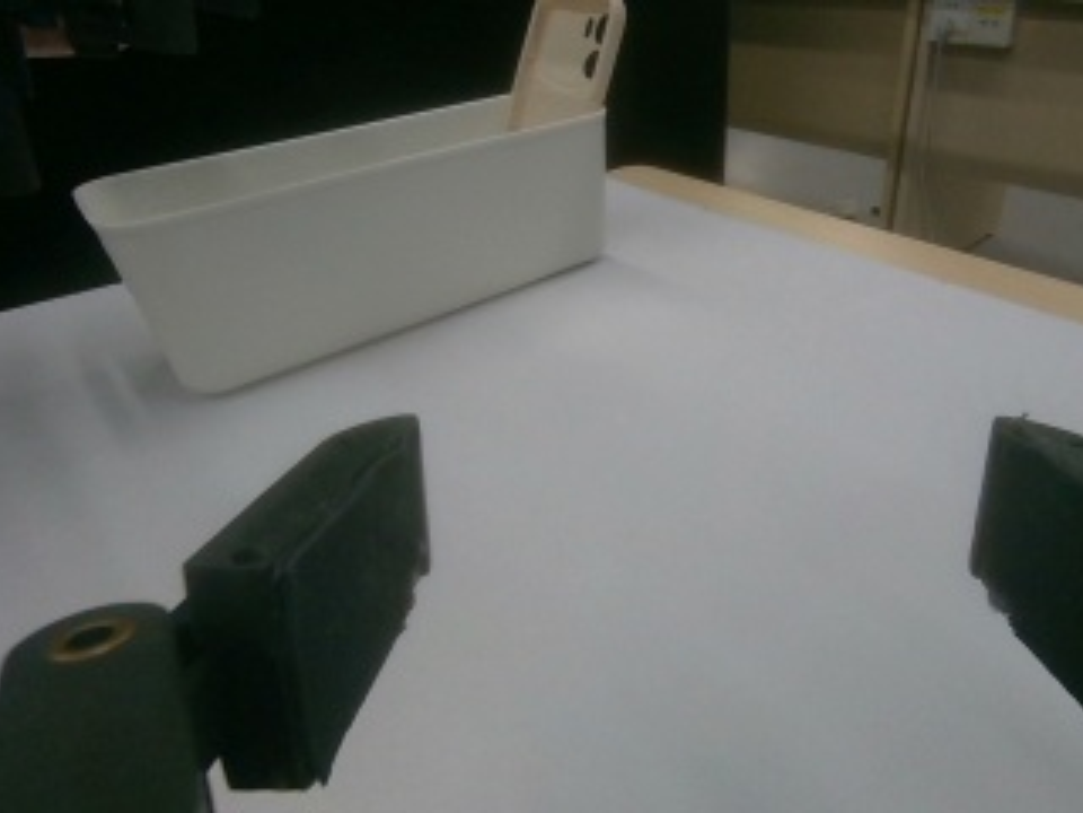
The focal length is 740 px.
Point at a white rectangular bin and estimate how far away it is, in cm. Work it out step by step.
Position in the image: (299, 245)
Opposite edges: (129, 291), (600, 193)
Size in the image = √((600 − 129)² + (291 − 193)²) = 481 px
Real size ≈ 25.4 cm
Distance = focal length × real size / size in the image = 740 × 25.4 / 481 = 39.1 cm
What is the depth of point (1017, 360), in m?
0.36
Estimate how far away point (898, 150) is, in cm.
171.1
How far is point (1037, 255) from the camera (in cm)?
205.4
